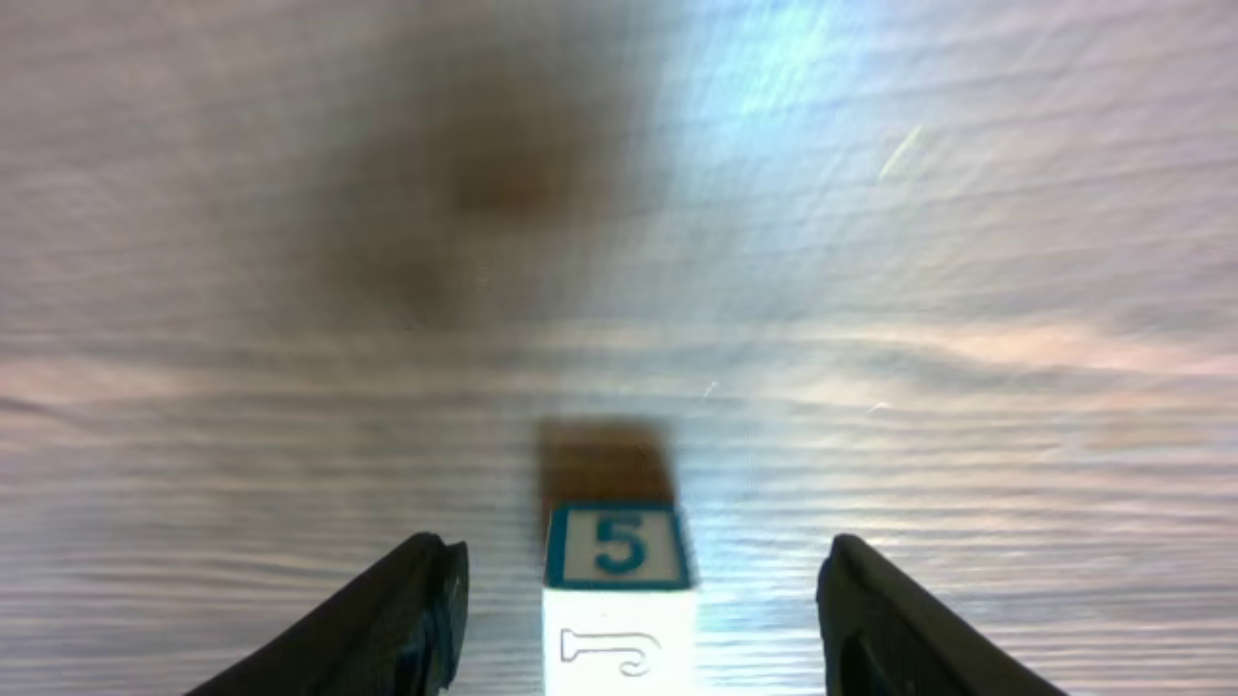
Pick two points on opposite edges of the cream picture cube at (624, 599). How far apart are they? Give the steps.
Actual size ≈ 2.8 cm
Endpoints: (544, 599), (693, 599)
Apparent size = 693 − 544 = 149 px
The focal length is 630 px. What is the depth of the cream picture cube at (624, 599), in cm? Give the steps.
Depth = focal length × actual size / apparent size = 630 × 2.8 / 149 = 11.8 cm
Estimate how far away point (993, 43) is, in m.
0.117
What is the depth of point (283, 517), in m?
0.143
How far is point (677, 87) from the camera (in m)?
0.117
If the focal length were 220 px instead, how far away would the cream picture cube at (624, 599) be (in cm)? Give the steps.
Depth = focal length × actual size / apparent size = 220 × 2.8 / 149 = 4.1 cm
